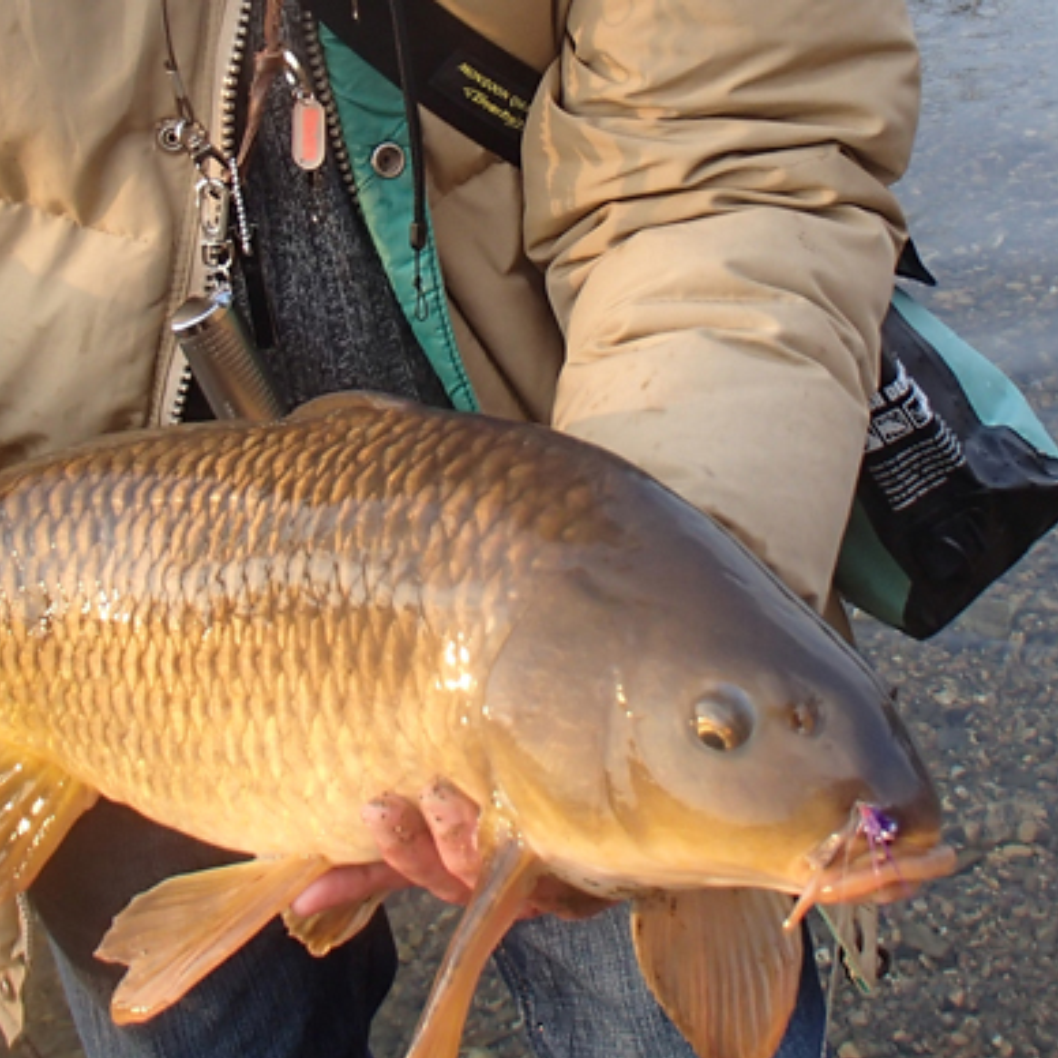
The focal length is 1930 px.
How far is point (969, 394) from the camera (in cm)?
82.9
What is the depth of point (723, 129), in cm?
76.7
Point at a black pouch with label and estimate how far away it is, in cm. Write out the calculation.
Position in the image: (944, 478)
Edge pixels: (928, 636), (958, 339)
Size in the image = √((958 - 928)² + (636 - 339)²) = 299 px
Real size ≈ 12.5 cm
Depth = focal length × real size / size in the image = 1930 × 12.5 / 299 = 80.7 cm
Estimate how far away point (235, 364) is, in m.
0.747
